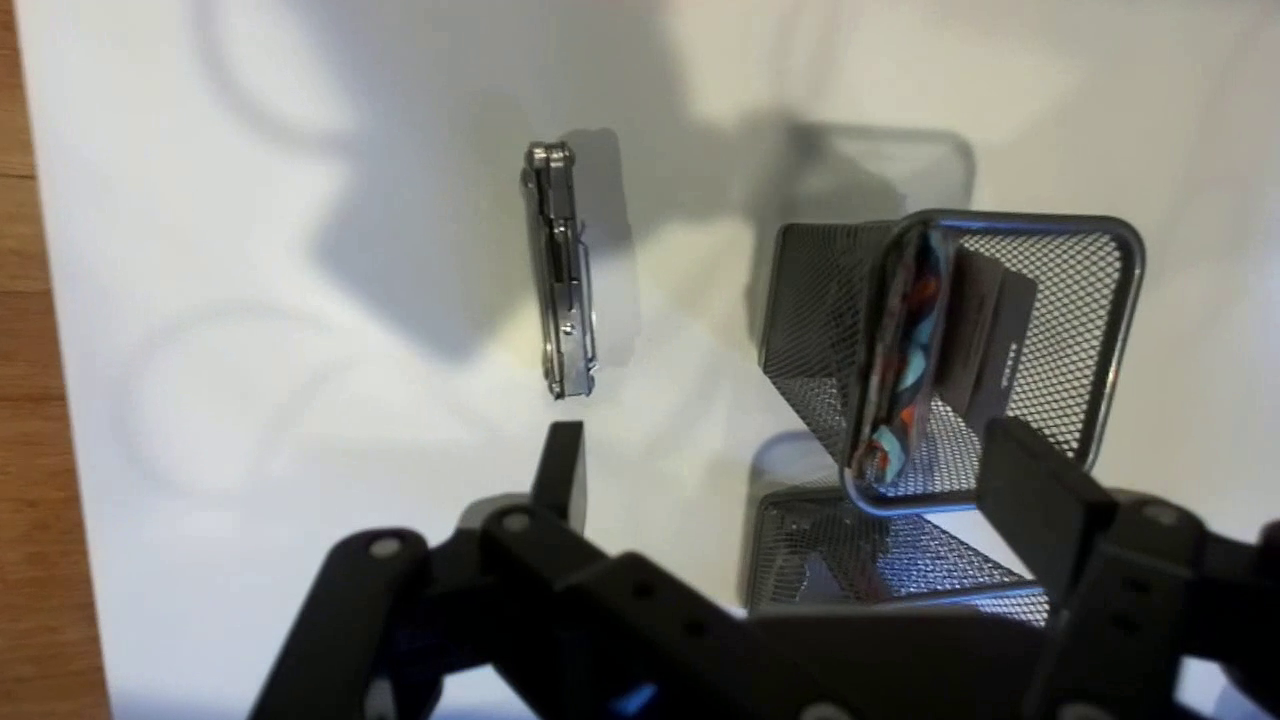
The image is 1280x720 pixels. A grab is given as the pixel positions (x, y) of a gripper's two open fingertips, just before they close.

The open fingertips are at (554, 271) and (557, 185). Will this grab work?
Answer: No

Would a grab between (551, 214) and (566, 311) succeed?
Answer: No

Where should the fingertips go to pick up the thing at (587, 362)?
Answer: [[509, 269], [607, 258]]

